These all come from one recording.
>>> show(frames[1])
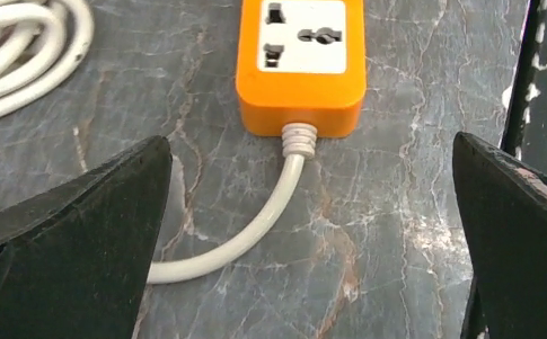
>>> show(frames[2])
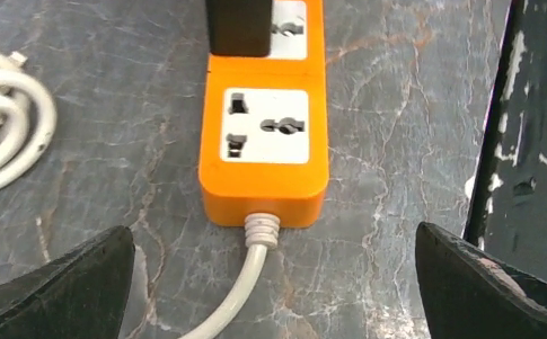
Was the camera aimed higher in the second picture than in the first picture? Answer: Yes.
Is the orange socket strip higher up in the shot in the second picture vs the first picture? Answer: No.
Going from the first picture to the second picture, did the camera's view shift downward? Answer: No.
